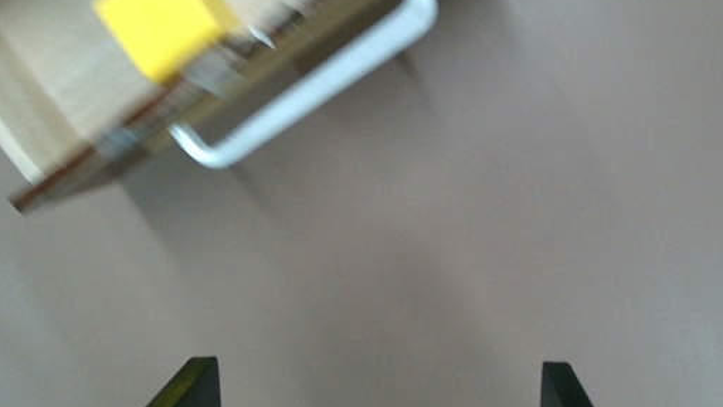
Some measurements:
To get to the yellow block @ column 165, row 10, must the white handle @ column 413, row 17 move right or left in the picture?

Left

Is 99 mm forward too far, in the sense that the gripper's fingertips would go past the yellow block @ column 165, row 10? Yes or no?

No

